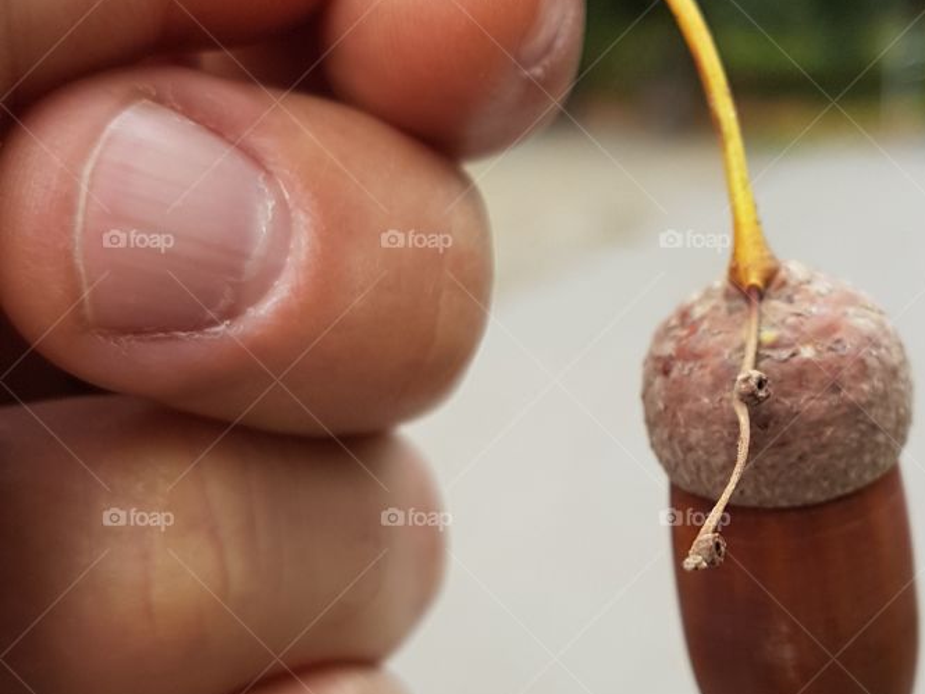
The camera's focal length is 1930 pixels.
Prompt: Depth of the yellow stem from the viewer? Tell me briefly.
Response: Close to 0.103 m.

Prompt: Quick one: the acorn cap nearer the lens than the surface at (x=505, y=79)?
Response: Yes

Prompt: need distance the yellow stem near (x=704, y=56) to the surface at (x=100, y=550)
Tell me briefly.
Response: 0.057 m

